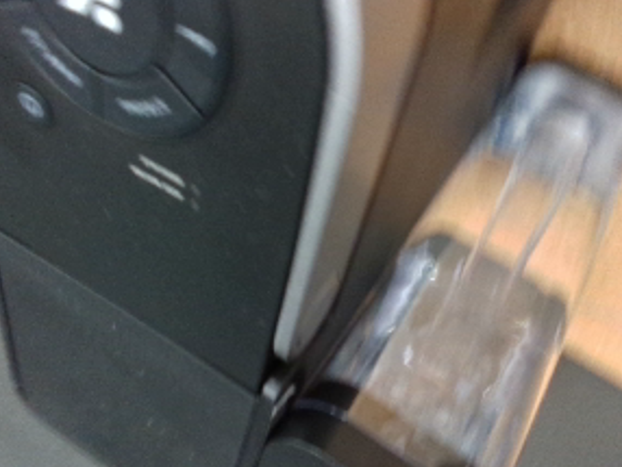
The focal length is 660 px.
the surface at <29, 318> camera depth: 0.25 meters.
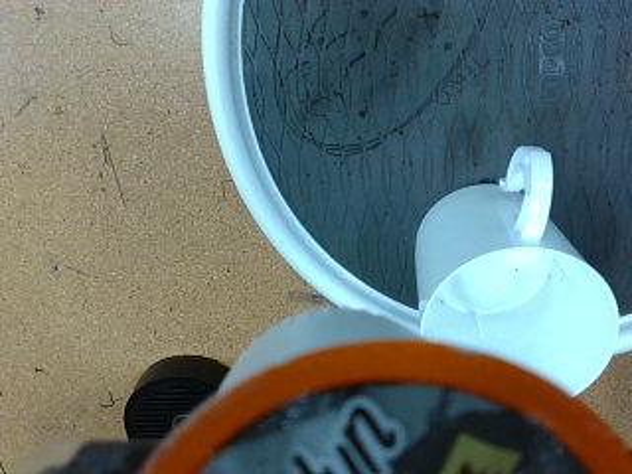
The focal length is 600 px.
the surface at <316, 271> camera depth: 0.30 meters.
